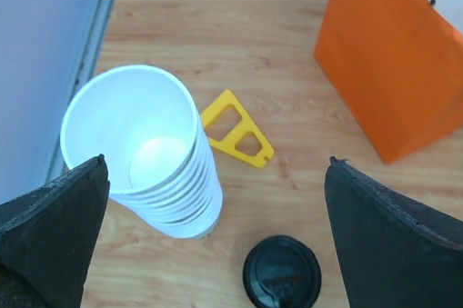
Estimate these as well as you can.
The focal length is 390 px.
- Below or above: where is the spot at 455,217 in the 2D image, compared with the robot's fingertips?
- Below
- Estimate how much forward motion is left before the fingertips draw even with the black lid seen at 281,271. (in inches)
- Roughly 3.0in
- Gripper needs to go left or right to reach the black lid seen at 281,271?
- Right
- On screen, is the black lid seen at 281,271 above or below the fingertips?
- Below
